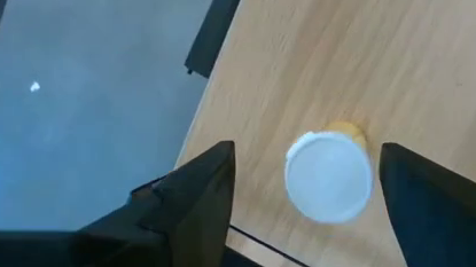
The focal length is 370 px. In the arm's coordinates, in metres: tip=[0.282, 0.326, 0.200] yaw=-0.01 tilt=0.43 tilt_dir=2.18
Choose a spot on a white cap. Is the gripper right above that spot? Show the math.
White cap: at (327, 177)
Going straight down, the gripper lands at: (315, 160)
Error right in the picture: about 0.004 m
Error up in the picture: about -0.004 m
Picture right, in the arm's axes = (cos(yaw), sin(yaw)) = (cos(-0.01), sin(-0.01)) = (1.000, -0.010)
Picture up, in the arm's axes = (-sin(yaw), cos(yaw)) = (0.010, 1.000)
Move = error right * picture right + error up * picture up = 0.004 * (1.000, -0.010) + (-0.004) * (0.010, 1.000) = (0.004, -0.004) m
New position = tip + move = (0.282, 0.326) + (0.004, -0.004) = (0.286, 0.322) m
Distance to move = sqrt(0.004^2 + (-0.004)^2) = 0.006 m
Lined up (within 0.02 m)? 0.006 < 0.02, so yes
